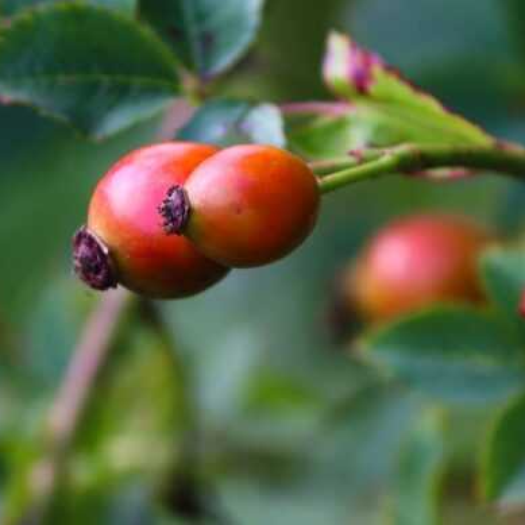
the green leaf at (77, 68) to the red rosehip at (244, 205) dist (cm): 5.2
camera range to the green leaf at (77, 68) (cm): 28.1
closest to lens, the surface at (177, 72) or the surface at (271, 247): surface at (271, 247)
the surface at (470, 323) camera distance (cm): 33.2
the red rosehip at (244, 205) depth (from camera) (cm): 23.7
the surface at (64, 84) camera distance (cm): 28.0
